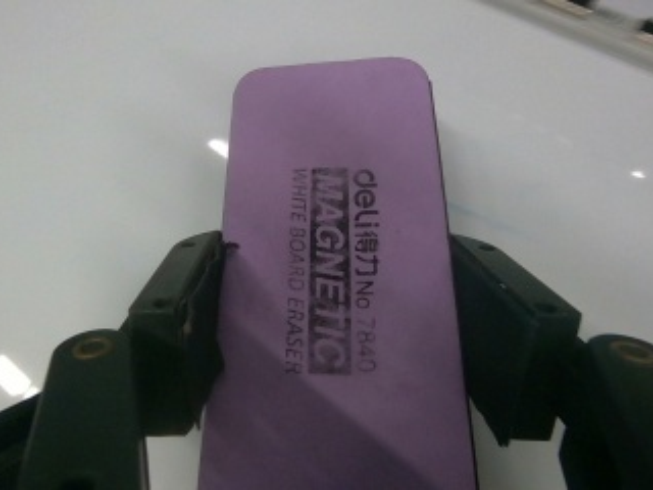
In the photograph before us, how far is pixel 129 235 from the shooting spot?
0.429ft

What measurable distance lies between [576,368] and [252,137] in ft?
0.24

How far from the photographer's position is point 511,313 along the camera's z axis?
0.07 meters

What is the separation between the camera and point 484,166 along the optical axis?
5.54 inches

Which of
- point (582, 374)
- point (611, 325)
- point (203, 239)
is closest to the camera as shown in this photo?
point (582, 374)

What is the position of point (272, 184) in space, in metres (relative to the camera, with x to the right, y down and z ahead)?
(-0.011, -0.012, 0.091)

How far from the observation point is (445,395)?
7.8 cm

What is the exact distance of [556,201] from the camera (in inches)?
5.39

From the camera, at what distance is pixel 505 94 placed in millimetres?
150

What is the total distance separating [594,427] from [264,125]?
78mm

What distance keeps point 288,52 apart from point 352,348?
117 millimetres

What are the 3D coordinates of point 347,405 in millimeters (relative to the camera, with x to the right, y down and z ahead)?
(4, 28, 78)

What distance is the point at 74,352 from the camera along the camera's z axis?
0.204 feet

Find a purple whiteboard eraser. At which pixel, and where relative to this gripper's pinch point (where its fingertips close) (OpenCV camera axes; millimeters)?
(335, 192), offset (3, -17, -23)

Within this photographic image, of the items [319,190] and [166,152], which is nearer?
[319,190]

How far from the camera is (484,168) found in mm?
141

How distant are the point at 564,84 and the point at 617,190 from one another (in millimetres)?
40

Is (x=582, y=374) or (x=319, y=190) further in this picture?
(x=319, y=190)
